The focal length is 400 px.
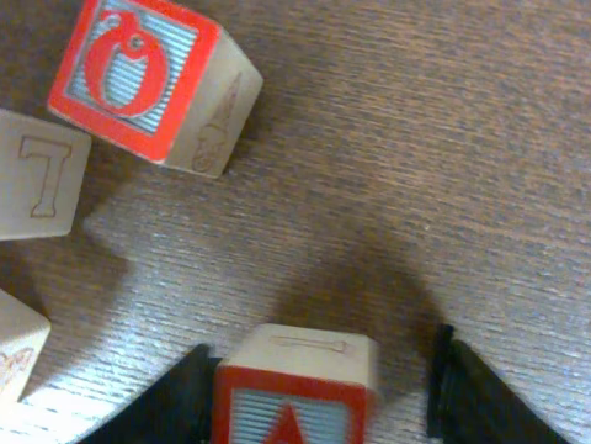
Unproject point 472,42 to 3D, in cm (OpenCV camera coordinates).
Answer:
(4.4, -4.4, 9.7)

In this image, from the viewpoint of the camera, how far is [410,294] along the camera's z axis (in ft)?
0.332

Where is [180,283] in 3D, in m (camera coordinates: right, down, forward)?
(-0.032, 0.017, 0.113)

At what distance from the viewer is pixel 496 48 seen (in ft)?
0.316

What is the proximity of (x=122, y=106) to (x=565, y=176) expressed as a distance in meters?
0.102

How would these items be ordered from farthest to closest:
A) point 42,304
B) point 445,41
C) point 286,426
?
point 42,304
point 445,41
point 286,426

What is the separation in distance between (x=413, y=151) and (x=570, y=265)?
0.047m

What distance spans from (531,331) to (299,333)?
0.187 feet

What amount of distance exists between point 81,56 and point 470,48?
0.293 ft

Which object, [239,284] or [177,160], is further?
[239,284]

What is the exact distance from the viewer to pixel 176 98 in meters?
0.079

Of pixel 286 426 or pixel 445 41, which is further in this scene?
pixel 445 41

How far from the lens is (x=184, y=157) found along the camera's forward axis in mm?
86

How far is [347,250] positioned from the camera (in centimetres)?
10.4

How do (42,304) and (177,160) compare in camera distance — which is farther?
(42,304)

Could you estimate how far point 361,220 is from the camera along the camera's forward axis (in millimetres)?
103

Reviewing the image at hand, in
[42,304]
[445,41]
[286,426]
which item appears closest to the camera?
[286,426]

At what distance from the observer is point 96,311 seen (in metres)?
0.118

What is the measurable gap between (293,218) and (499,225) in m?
0.052

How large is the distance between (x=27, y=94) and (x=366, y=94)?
100 millimetres

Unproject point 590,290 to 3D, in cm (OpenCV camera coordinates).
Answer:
(7.1, 1.6, 9.3)

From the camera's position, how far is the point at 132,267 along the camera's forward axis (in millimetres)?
115

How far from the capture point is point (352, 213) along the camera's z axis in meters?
0.104
